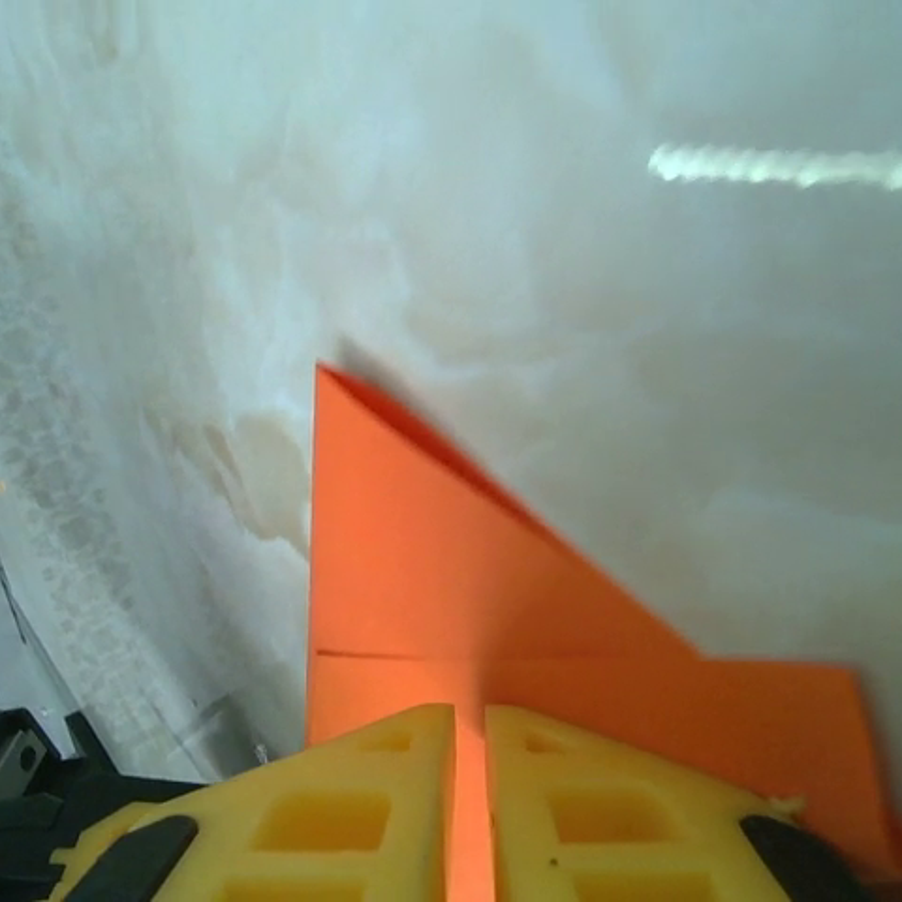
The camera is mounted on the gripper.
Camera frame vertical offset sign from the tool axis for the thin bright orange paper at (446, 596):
Up
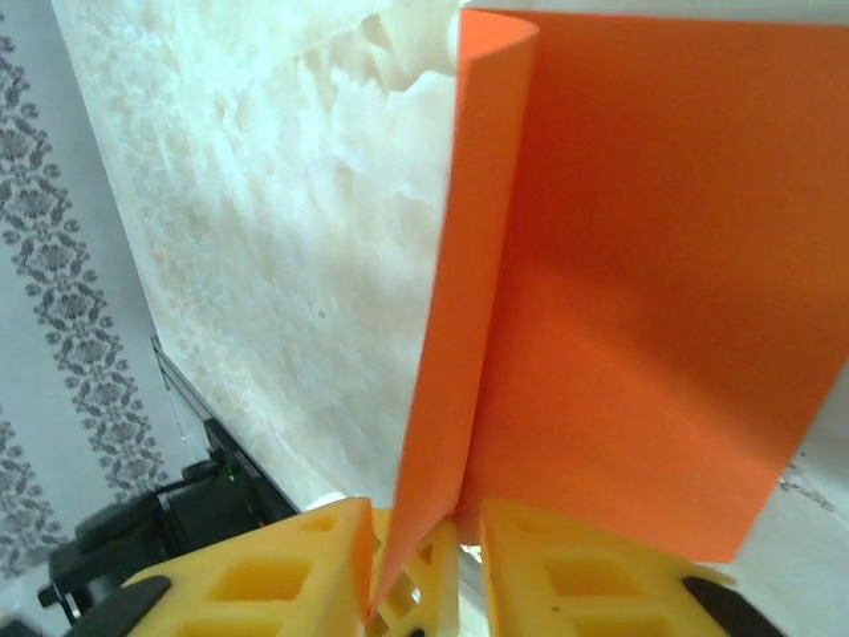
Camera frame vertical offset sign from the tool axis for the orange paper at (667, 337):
Up
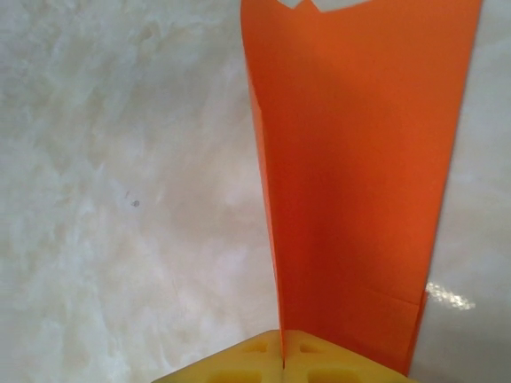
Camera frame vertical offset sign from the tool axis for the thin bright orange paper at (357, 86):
Up
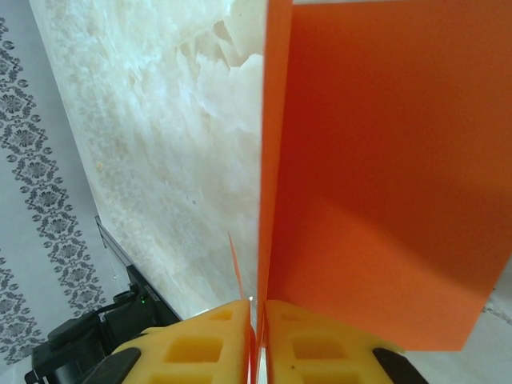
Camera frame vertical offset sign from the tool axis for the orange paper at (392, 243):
Up
